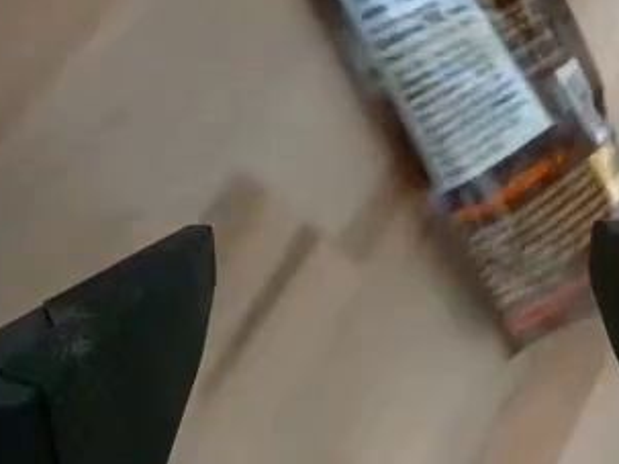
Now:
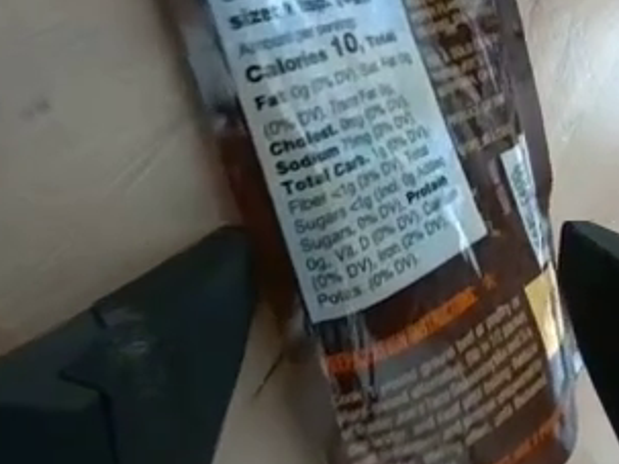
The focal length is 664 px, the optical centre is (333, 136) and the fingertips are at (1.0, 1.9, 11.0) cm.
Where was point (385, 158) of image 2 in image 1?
[473, 82]
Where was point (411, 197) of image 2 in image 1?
[494, 105]
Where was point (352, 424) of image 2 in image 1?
[478, 248]
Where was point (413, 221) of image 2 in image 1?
[497, 120]
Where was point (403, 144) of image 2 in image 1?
[484, 72]
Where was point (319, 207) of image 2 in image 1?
[435, 118]
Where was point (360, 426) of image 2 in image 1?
[483, 248]
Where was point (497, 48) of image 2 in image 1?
[541, 1]
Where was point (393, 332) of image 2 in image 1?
[494, 192]
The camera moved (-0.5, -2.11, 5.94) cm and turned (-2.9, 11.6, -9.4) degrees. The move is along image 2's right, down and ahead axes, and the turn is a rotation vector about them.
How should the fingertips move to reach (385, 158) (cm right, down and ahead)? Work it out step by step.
In image 1: (473, 82)
Lens distortion: small
With the camera's turn undone = (473, 82) rotated by (2.9, -11.6, 9.4) degrees = (347, 62)
Disparity in y = 62 - 158 = -96 px
Pixels from centre = 62 - 136 = -74 px
Depth = (focal length · move down - pixels from centre · move ahead) / disparity = (664 · (-2.11) - (-74) · 5.94) / (-96) = (-1401.04 - (-439.56)) / (-96) = -961.48 / (-96) = 10.0 cm
Right of the camera = (x - centre x) · depth / focal length = (385 - 333) · 10.0 / 664 = 0.8 cm
Down from the camera = (y - centre y) · depth / focal length = (158 - 136) · 10.0 / 664 = 0.3 cm
Offset = (right, down, depth) - fingertips = (0.8, 0.3, 10.0) - (1.0, 1.9, 11.0) = (-0.2, -1.6, -1.0) cm
Between the fingers? no
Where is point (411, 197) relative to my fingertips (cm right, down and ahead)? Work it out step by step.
In image 1: (494, 105)
Lens distortion: small
With the camera's turn undone = (494, 105) rotated by (2.9, -11.6, 9.4) degrees = (363, 88)
Disparity in y = 88 - 197 = -109 px
Pixels from centre = 88 - 136 = -48 px
Depth = (focal length · move down - pixels from centre · move ahead) / disparity = (664 · (-2.11) - (-48) · 5.94) / (-109) = (-1401.04 - (-285.12)) / (-109) = -1115.92 / (-109) = 10.2 cm
Right of the camera = (x - centre x) · depth / focal length = (411 - 333) · 10.2 / 664 = 1.2 cm
Down from the camera = (y - centre y) · depth / focal length = (197 - 136) · 10.2 / 664 = 0.9 cm
Offset = (right, down, depth) - fingertips = (1.2, 0.9, 10.2) - (1.0, 1.9, 11.0) = (0.2, -1.0, -0.8) cm
Between the fingers? maybe
